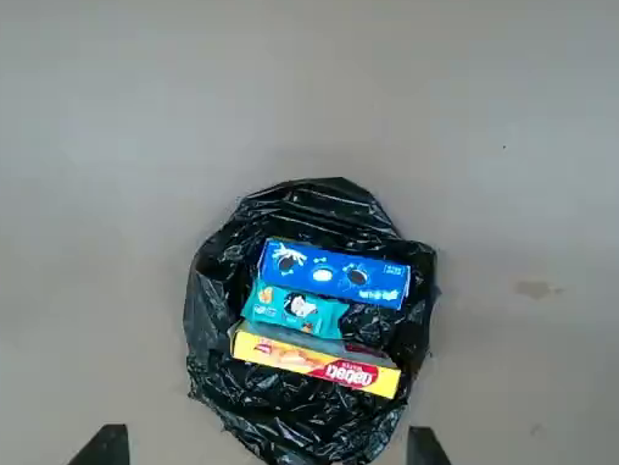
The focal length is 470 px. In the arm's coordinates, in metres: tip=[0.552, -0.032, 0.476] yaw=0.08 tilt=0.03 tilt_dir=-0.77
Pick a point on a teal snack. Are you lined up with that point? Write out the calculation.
Teal snack: pixel (289, 308)
Going straight down, the gripper lands at: (288, 272)
Error right in the image ≈ 0.001 m
Error up in the image ≈ -0.047 m
Image right, in the arm's axes = (cos(yaw), sin(yaw)) = (cos(0.08), sin(0.08)) = (0.997, 0.080)
Image up, in the arm's axes = (-sin(yaw), cos(yaw)) = (-0.080, 0.997)
Move = error right · image right + error up · image up = 0.001 · (0.997, 0.080) + (-0.047) · (-0.080, 0.997) = (0.005, -0.047) m
New position = tip + move = (0.552, -0.032) + (0.005, -0.047) = (0.557, -0.079) m
Length of the move = √(0.005² + (-0.047)²) = 0.047 m
Lined up (within 0.02 m)? 0.047 ≥ 0.02, so no
